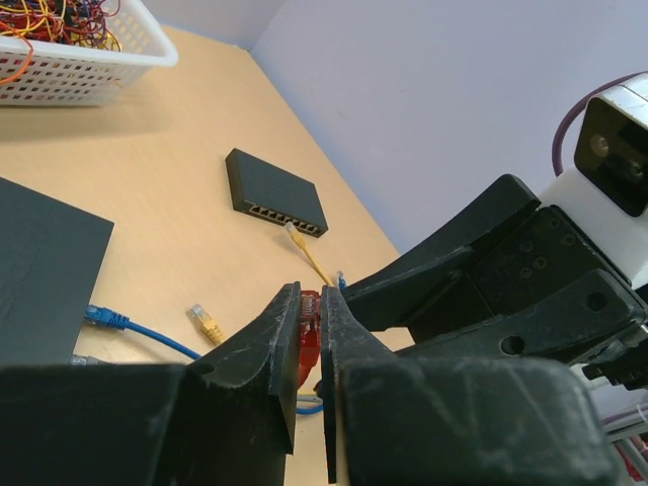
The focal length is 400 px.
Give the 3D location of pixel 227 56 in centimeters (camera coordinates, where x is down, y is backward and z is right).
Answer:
(-38.4, -78.6, -19.9)

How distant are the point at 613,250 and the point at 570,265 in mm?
16

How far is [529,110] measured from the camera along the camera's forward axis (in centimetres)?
68.0

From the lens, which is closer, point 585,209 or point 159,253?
point 585,209

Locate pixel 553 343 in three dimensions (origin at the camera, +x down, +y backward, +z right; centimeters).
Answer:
(3.4, -14.1, 8.1)

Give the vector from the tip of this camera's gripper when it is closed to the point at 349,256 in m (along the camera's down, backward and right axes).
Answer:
(-0.003, -0.523, 0.045)

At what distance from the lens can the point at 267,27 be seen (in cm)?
86.8

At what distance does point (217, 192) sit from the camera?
523mm

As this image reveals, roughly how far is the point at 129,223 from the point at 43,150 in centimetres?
10.2

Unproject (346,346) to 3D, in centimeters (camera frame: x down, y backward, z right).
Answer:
(2.1, -8.7, 0.4)

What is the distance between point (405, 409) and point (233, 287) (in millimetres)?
434

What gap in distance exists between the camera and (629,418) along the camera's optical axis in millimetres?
685

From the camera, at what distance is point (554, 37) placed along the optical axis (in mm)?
641

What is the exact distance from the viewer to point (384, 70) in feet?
2.548

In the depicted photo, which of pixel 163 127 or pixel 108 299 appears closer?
pixel 108 299

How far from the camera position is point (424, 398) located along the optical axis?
0.103 ft

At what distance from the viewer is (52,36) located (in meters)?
0.345

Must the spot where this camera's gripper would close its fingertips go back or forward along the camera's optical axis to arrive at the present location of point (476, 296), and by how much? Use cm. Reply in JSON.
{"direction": "forward", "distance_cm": 3.8}

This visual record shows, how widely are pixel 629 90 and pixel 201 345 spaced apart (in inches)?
14.24

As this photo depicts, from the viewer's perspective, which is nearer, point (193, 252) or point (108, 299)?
point (108, 299)

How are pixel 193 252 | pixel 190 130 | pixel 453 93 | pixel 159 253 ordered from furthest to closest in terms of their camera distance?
1. pixel 453 93
2. pixel 190 130
3. pixel 193 252
4. pixel 159 253

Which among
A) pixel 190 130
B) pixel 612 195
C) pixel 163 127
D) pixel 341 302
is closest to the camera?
pixel 341 302

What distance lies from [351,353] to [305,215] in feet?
1.704

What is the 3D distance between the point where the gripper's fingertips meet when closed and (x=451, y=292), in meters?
0.083

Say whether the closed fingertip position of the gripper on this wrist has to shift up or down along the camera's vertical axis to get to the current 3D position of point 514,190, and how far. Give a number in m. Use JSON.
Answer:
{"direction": "up", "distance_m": 0.042}

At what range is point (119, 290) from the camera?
35.2 cm

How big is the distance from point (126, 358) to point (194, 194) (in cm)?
23.1
